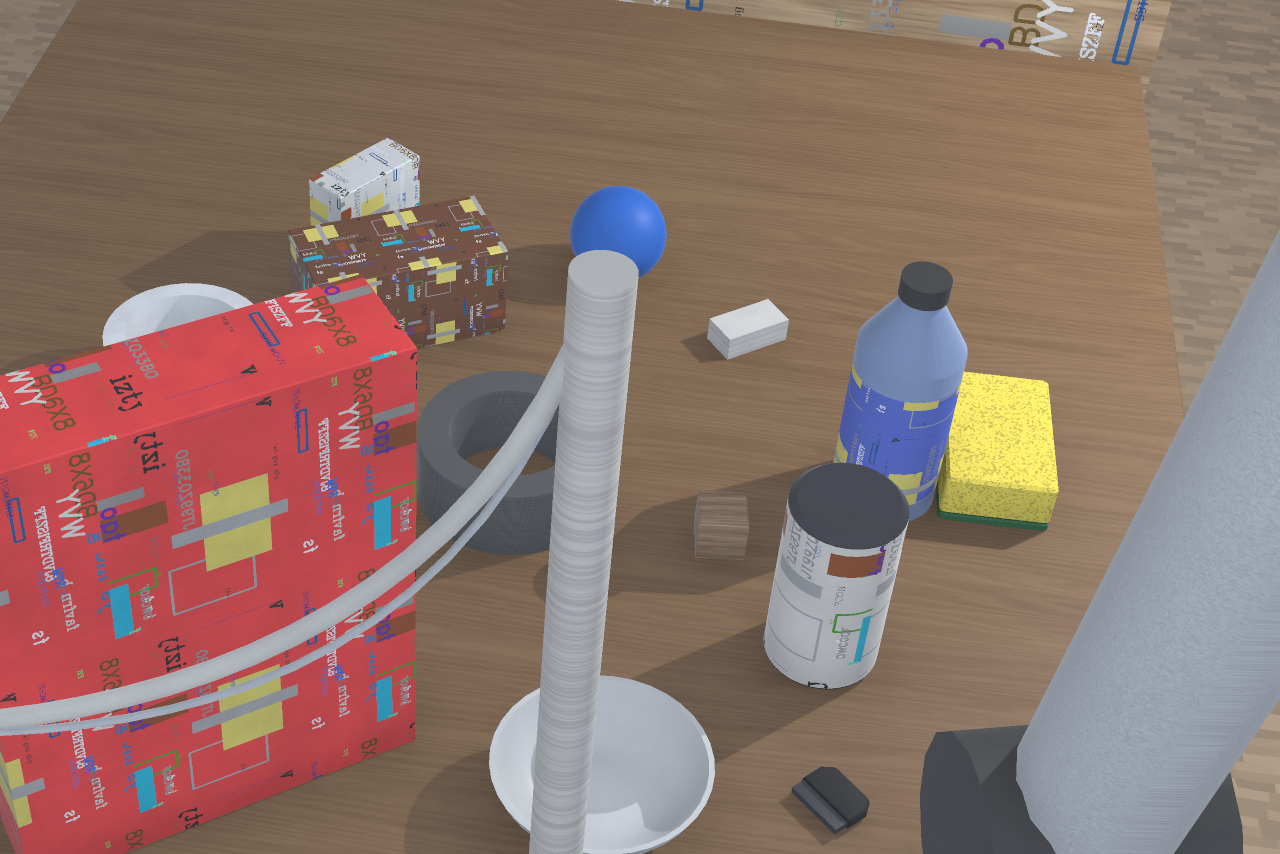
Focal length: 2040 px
[request] The ball at pixel (x=620, y=226): less than 0.63 meters from camera?
[reply] Nope
[request] How far is the sponge at pixel (x=999, y=454) away from point (x=370, y=279)? Give it in meters.
[reply] ~0.41 meters
[request] From the camera's point of view, is the sponge at pixel (x=999, y=454) more than 0.63 meters away?
[reply] Yep
[request] Along the viewing direction, how far away is the block at pixel (x=747, y=329)? Give it in meters.
[reply] ~1.37 meters
